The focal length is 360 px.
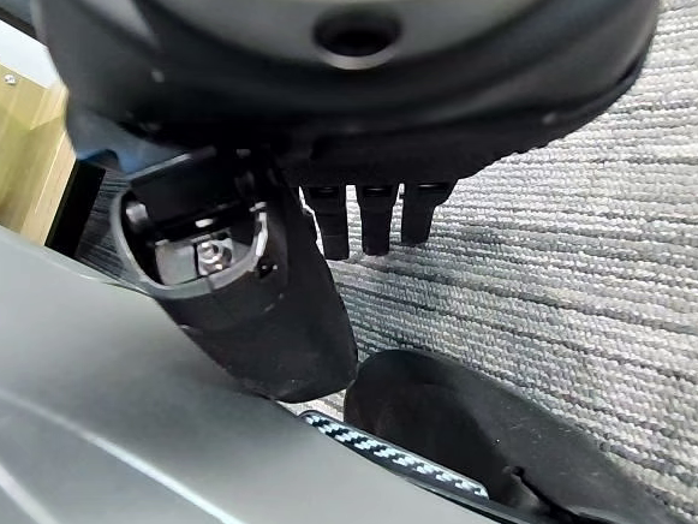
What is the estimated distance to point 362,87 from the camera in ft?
0.169

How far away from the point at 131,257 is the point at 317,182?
40 mm

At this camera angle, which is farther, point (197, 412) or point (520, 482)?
point (520, 482)

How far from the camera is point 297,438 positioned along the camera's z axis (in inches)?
3.37

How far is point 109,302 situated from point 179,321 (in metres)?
0.030

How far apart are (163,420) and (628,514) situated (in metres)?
0.115

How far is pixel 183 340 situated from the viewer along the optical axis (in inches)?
3.51

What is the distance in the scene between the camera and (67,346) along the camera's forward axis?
73 millimetres

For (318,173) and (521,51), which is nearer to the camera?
(521,51)

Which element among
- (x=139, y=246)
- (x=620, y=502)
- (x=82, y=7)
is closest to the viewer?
(x=82, y=7)

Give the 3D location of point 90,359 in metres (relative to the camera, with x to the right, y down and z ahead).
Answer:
(-0.054, 0.020, 0.074)

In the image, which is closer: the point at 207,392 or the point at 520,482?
the point at 207,392

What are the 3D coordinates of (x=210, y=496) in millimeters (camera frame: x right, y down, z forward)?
(-25, 43, 65)

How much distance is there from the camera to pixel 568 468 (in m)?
0.104

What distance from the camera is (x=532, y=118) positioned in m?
0.059

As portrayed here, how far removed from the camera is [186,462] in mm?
68

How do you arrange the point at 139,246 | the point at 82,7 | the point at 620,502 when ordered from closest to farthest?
1. the point at 82,7
2. the point at 139,246
3. the point at 620,502

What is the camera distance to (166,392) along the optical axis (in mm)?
77

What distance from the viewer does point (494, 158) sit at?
72 millimetres

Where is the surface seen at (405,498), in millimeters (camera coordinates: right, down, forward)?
(13, 56, 86)

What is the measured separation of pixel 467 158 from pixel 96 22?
61mm

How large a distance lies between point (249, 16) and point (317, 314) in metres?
0.060
